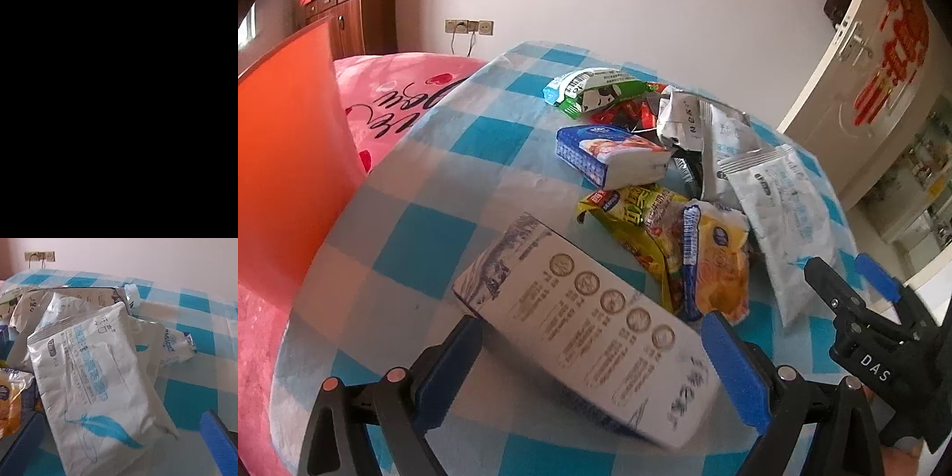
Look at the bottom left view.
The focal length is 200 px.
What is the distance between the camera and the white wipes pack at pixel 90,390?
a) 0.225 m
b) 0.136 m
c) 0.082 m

b

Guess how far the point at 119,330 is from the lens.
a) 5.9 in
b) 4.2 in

a

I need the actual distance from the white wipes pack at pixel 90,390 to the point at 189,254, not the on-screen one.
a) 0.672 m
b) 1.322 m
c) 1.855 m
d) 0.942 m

b

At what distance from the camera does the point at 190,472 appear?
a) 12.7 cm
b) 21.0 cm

a

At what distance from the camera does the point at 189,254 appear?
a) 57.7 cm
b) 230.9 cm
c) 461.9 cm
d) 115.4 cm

d

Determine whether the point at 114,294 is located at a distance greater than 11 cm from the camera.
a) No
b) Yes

b

